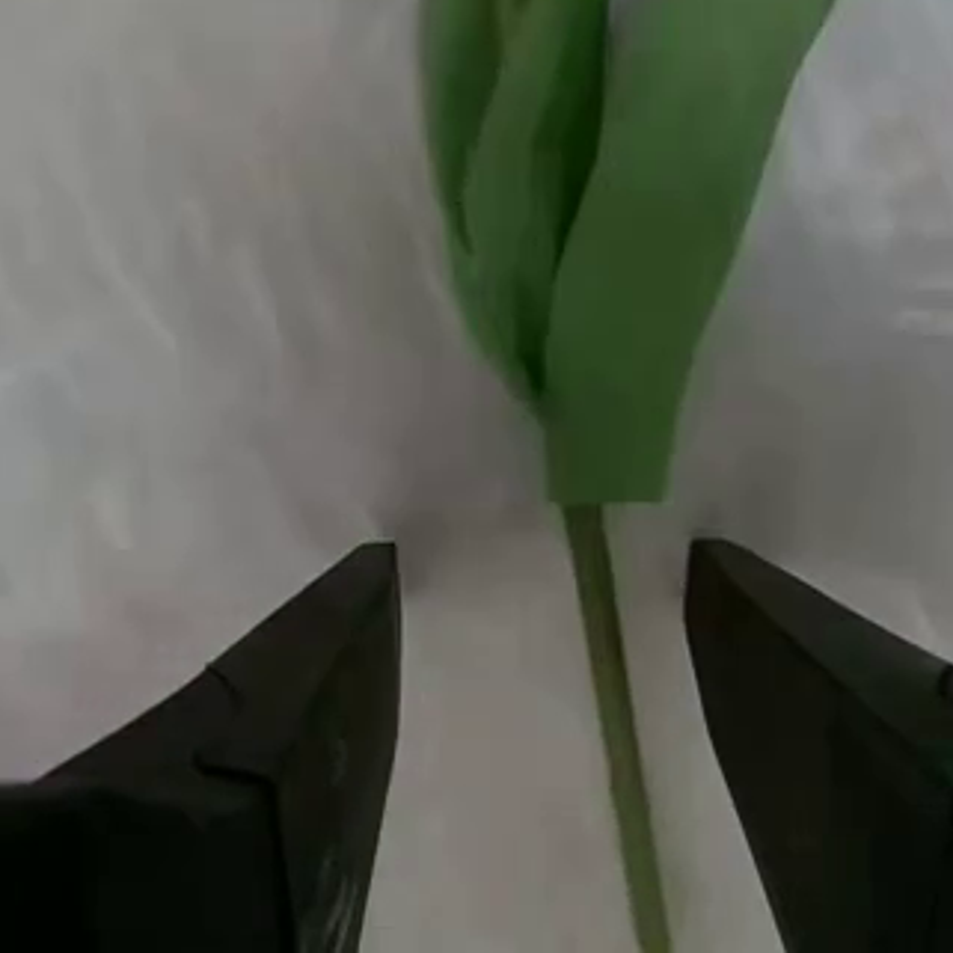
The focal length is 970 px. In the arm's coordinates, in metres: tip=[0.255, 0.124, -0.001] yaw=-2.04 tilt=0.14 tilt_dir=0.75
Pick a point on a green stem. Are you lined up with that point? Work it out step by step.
Green stem: pixel (583, 518)
Going straight down, the gripper lands at: (545, 572)
Gap right in the picture ≈ 0.004 m
Gap up in the picture ≈ 0.008 m
Picture right, in the arm's axes = (cos(yaw), sin(yaw)) = (cos(-2.04), sin(-2.04)) = (-0.452, -0.892)
Picture up, in the arm's axes = (-sin(yaw), cos(yaw)) = (0.892, -0.452)
Move = gap right · picture right + gap up · picture up = 0.004 · (-0.452, -0.892) + 0.008 · (0.892, -0.452) = (0.005, -0.007) m
Target = tip + move = (0.255, 0.124) + (0.005, -0.007) = (0.260, 0.117) m
Distance to move = √(0.005² + (-0.007)²) = 0.009 m
Lined up (within 0.02 m)? 0.009 < 0.02, so yes
